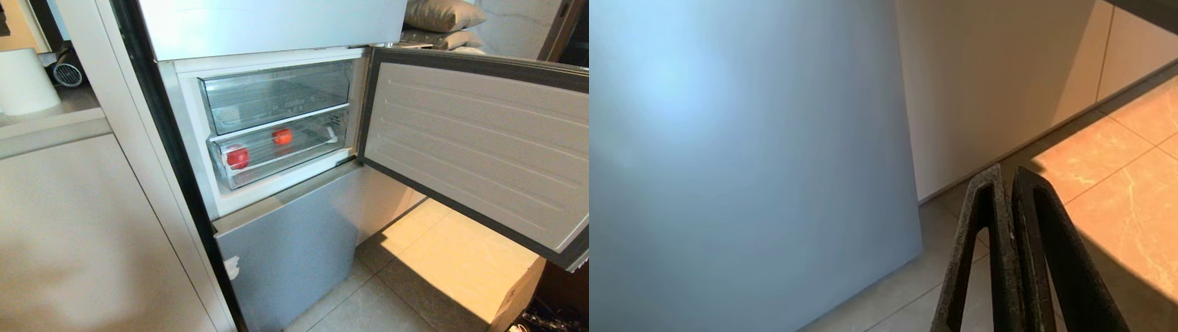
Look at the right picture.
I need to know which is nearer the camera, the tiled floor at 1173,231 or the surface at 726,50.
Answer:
The surface at 726,50
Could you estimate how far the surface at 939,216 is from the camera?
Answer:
127.5 centimeters
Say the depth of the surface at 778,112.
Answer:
78.4 centimeters
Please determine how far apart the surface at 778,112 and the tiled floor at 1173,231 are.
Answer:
91.2 centimeters
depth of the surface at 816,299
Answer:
105.1 centimeters
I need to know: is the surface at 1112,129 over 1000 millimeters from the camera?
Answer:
Yes
